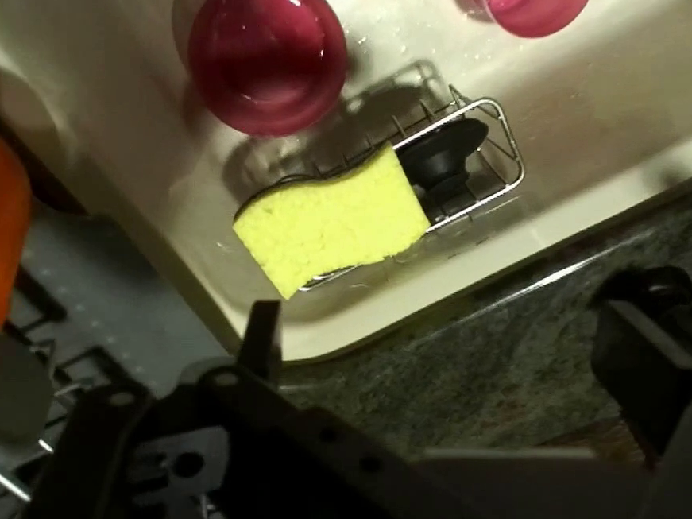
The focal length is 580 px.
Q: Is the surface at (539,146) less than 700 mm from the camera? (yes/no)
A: Yes.
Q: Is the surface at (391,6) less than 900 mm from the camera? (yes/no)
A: Yes.
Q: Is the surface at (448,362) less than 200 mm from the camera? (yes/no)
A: No.
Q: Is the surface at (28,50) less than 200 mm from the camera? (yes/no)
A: No.
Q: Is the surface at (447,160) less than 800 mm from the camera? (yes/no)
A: Yes.
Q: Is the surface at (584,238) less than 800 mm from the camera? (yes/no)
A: Yes.
